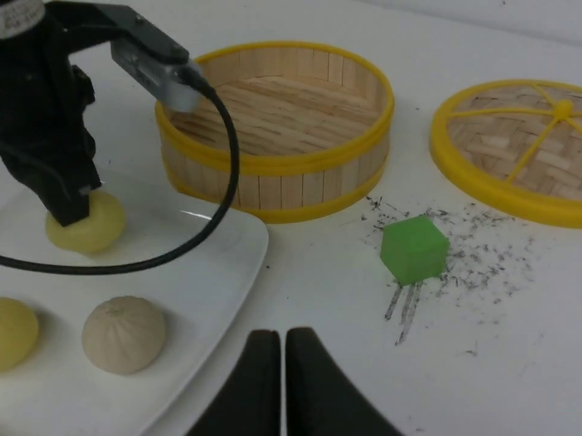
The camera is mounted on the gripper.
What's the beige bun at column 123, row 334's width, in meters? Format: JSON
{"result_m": 0.055}

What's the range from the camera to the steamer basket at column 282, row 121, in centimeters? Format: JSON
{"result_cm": 55.0}

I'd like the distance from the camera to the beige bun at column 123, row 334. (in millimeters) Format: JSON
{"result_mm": 349}

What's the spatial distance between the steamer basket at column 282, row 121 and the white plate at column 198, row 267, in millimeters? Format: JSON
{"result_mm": 193}

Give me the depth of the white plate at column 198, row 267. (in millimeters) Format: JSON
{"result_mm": 436}

